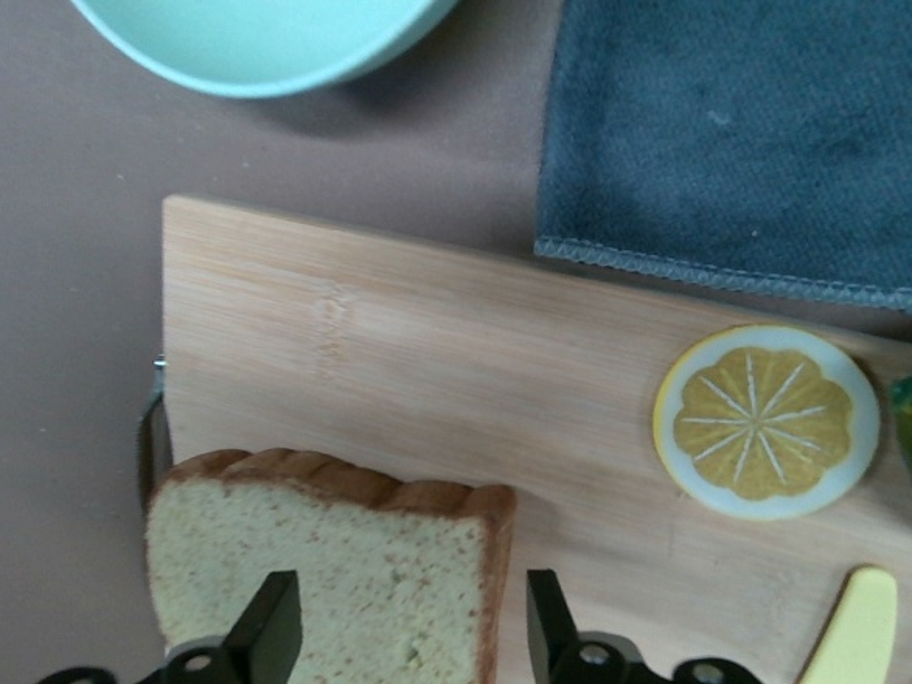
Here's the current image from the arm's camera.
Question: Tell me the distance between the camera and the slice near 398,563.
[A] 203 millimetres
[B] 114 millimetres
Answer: A

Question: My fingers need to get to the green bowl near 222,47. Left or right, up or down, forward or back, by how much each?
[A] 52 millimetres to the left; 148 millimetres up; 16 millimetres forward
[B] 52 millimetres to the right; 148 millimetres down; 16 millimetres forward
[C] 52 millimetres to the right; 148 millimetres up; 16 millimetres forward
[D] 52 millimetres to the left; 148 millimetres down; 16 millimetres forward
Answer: A

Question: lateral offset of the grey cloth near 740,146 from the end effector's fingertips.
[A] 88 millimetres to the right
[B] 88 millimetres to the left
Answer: A

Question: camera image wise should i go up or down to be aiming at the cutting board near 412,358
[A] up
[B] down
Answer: A

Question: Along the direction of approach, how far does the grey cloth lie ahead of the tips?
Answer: 9 millimetres

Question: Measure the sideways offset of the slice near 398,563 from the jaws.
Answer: 7 millimetres to the left

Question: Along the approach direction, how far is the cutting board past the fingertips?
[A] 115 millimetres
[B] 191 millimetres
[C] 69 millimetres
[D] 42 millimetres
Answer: D

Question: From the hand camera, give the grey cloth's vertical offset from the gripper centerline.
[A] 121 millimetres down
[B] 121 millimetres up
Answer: B

